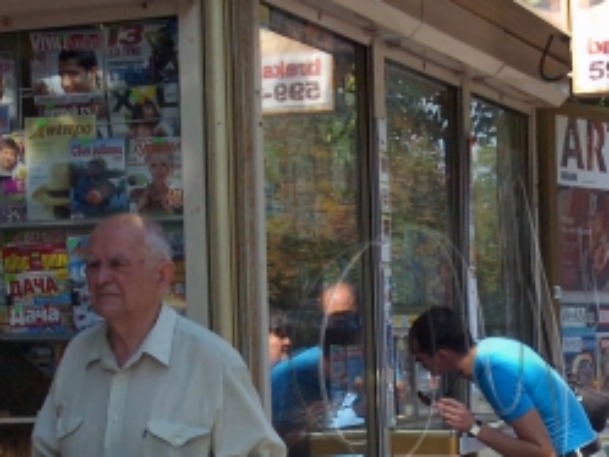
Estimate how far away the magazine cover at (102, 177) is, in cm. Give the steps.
Opposite edges: (98, 136), (98, 217)
Physical size ≈ 25.9 cm
Size in pixels = 217 − 136 = 81 px
Focal length ≈ 1730 px
Distance = focal length × physical size ÷ size in pixels = 1730 × 25.9 ÷ 81 = 553.2 cm
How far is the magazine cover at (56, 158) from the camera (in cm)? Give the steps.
Opposite edges: (55, 109), (55, 221)
Physical size ≈ 36.0 cm
Size in pixels = 221 − 109 = 112 px
Distance = focal length × physical size ÷ size in pixels = 1730 × 36.0 ÷ 112 = 556.1 cm
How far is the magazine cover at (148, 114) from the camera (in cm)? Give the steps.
Opposite edges: (109, 105), (179, 105)
Physical size ≈ 22.1 cm
Size in pixels = 179 − 109 = 70 px
Distance = focal length × physical size ÷ size in pixels = 1730 × 22.1 ÷ 70 = 546.2 cm
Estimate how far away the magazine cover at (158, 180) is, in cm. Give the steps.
Opposite edges: (156, 133), (158, 217)
Physical size ≈ 26.7 cm
Size in pixels = √((158 − 156)² + (217 − 133)²) = 84 px
Distance = focal length × physical size ÷ size in pixels = 1730 × 26.7 ÷ 84 = 549.9 cm
